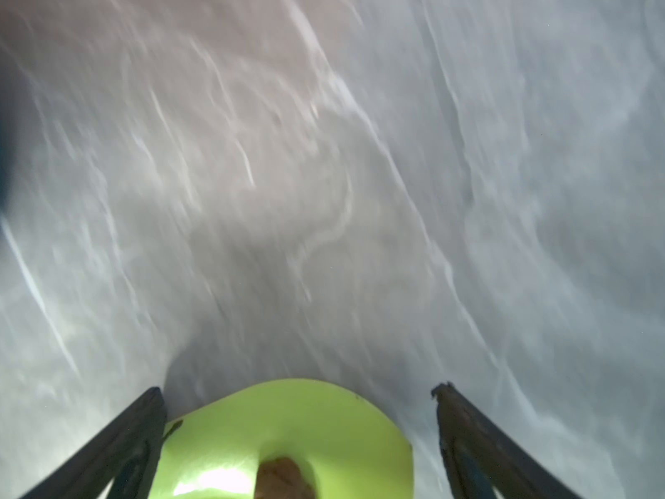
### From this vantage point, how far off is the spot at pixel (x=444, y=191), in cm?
Around 12.1 cm

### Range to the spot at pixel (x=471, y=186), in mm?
Around 123 mm

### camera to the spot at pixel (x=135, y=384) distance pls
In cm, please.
Around 9.2 cm

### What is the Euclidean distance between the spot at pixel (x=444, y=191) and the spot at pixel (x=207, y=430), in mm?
Around 123 mm

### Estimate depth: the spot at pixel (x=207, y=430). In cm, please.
Around 9.4 cm

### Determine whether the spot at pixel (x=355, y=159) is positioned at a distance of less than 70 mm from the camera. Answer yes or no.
No

